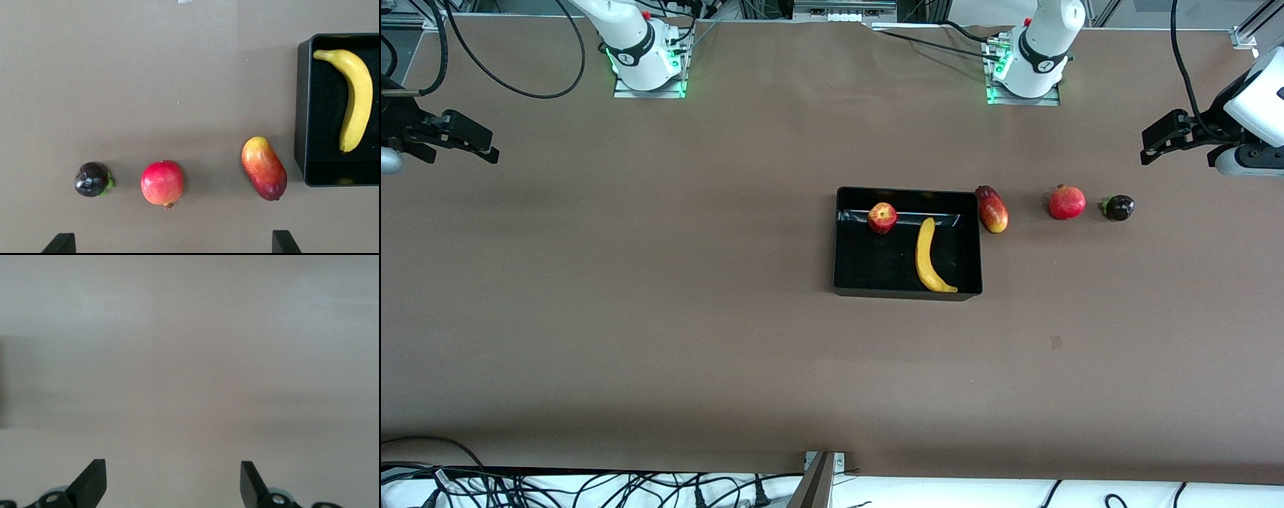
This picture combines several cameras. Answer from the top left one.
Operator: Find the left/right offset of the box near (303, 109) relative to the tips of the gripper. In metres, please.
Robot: Best guess: 0.185 meters to the right.
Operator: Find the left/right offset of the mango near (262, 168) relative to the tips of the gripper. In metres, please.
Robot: Best guess: 0.125 meters to the right.
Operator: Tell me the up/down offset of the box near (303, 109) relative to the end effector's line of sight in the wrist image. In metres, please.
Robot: Estimate: 0.033 meters up.
